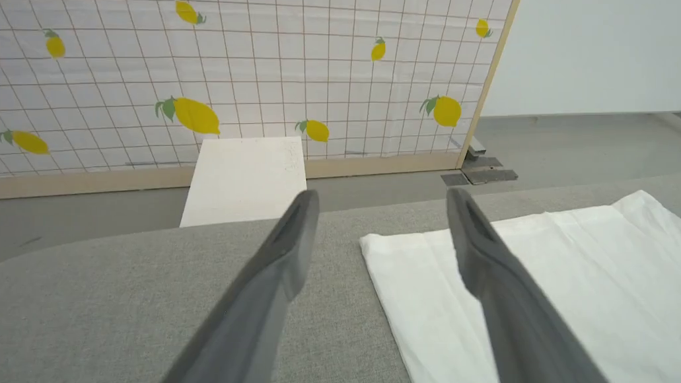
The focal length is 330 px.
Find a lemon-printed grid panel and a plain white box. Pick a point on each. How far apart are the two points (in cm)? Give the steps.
Lemon-printed grid panel: at (146, 51), depth ~ 59.8 cm
Plain white box: at (245, 179), depth ~ 66.9 cm
Gap across the image ~ 29.1 cm
Depth gap = 66.9 - 59.8 = 7.1 cm
Total distance = sqrt(gap across the image**2 + depth gap**2) = sqrt(29.1**2 + 7.1**2) = 30.0 cm
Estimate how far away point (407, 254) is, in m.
0.287
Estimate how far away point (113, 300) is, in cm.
24.0
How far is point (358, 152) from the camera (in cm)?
87.2
